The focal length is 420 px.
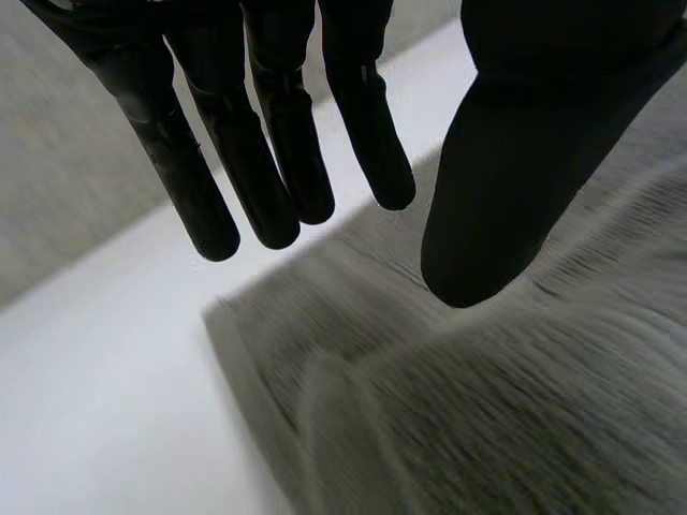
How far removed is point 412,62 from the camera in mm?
608

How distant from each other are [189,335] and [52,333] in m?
0.20

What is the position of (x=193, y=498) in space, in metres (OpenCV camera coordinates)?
(-0.064, 0.100, 0.176)

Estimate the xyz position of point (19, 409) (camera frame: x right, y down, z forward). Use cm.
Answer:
(-23.3, 10.6, 29.9)

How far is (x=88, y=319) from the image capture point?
37.0 cm

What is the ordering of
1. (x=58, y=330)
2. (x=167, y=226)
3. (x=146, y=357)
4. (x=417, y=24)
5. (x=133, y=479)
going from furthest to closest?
1. (x=417, y=24)
2. (x=167, y=226)
3. (x=58, y=330)
4. (x=146, y=357)
5. (x=133, y=479)

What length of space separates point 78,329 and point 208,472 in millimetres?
246

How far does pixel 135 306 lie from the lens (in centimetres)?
34.7

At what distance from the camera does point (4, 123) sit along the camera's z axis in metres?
0.47

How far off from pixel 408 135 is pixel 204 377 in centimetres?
28.7

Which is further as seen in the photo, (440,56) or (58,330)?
(440,56)

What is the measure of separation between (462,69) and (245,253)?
0.35 meters

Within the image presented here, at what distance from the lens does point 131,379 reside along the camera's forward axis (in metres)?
0.26

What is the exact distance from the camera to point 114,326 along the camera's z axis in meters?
0.33

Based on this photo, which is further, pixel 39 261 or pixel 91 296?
pixel 39 261

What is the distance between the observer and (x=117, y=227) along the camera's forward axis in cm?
56.1

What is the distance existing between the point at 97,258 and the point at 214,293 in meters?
0.30

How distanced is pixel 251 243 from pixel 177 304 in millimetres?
73

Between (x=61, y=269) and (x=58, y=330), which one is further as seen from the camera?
(x=61, y=269)

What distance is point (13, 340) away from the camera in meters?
0.42

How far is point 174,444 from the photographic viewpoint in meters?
0.20

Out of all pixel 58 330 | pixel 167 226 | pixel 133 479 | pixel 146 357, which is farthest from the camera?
pixel 167 226

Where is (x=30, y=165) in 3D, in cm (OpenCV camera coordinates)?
(-37.2, -11.3, 49.4)
